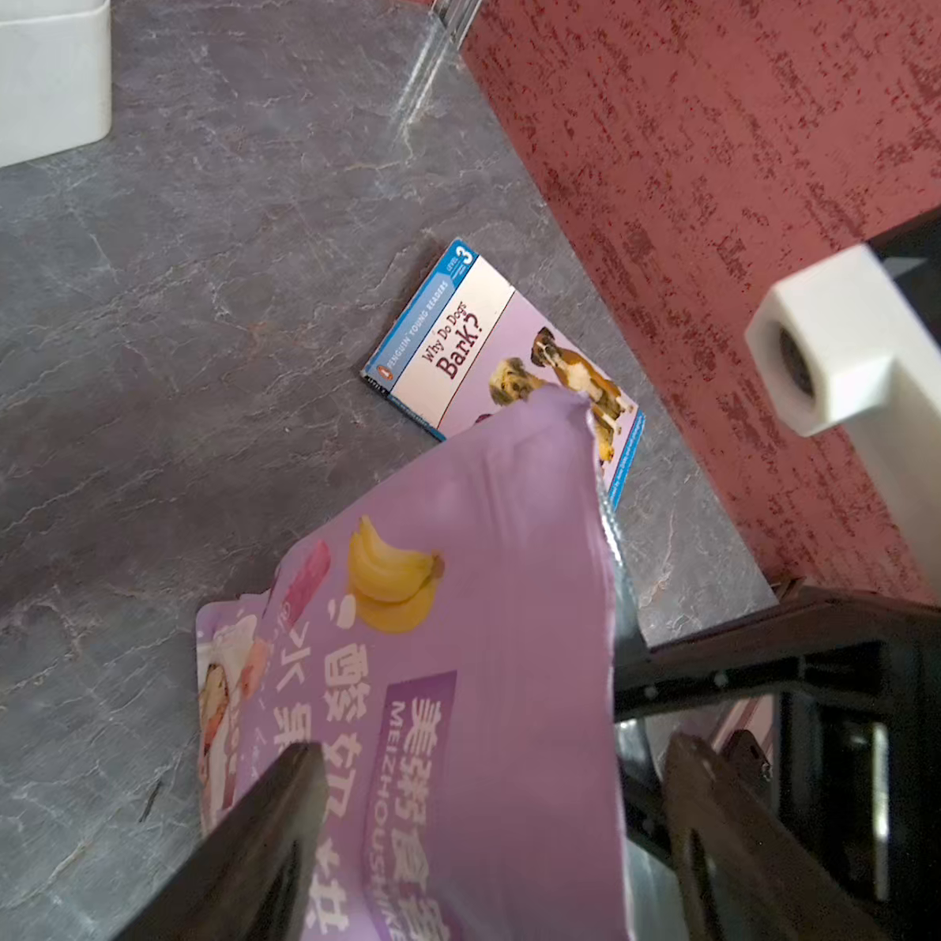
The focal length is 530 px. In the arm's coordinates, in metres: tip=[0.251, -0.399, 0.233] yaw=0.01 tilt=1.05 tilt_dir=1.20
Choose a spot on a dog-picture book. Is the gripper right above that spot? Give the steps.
Dog-picture book: at (472, 350)
Going straight down, the gripper lands at: (250, 759)
Gap right in the picture ≈ 0.109 m
Gap up in the picture ≈ 0.267 m
Picture right, in the arm's axes = (cos(yaw), sin(yaw)) = (cos(0.01), sin(0.01)) = (1.000, 0.010)
Picture up, in the arm's axes = (-sin(yaw), cos(yaw)) = (-0.010, 1.000)
Move = gap right · picture right + gap up · picture up = 0.109 · (1.000, 0.010) + 0.267 · (-0.010, 1.000) = (0.106, 0.268) m
Target = tip + move = (0.251, -0.399) + (0.106, 0.268) = (0.357, -0.131) m
Length of the move = √(0.106² + 0.268²) = 0.288 m
Lined up (within 0.02 m)? 0.288 ≥ 0.02, so no
